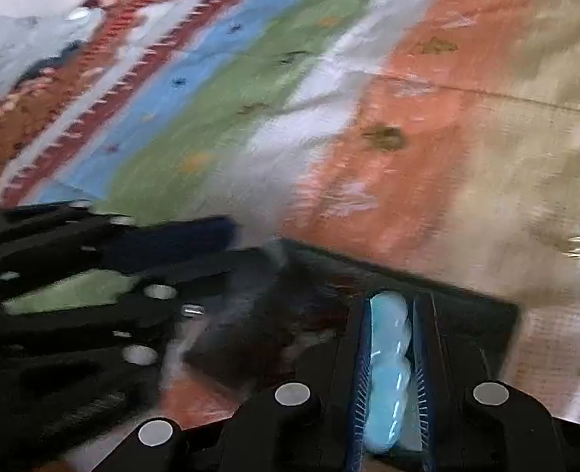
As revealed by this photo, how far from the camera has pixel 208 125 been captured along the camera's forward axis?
1.389 ft

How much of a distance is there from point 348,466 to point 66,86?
685mm

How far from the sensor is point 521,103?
32.5cm

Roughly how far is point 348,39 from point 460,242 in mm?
284

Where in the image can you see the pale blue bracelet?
[389,374]

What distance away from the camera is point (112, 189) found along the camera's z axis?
0.408 m

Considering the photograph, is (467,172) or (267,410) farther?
(467,172)

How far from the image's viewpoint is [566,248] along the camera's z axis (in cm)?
24.6

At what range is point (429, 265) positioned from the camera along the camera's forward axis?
10.66 inches

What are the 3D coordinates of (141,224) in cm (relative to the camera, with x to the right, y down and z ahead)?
(-12.8, -0.8, 36.6)

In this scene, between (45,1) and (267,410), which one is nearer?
(267,410)

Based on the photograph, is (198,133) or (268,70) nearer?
(198,133)

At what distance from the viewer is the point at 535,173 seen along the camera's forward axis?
28.6 centimetres

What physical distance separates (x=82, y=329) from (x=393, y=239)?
0.221 meters

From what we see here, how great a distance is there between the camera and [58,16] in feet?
2.379

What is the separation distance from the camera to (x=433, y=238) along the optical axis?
0.282 metres

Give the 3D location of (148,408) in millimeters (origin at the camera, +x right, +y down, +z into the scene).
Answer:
(-38, 43, 102)

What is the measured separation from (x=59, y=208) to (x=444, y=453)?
174 mm
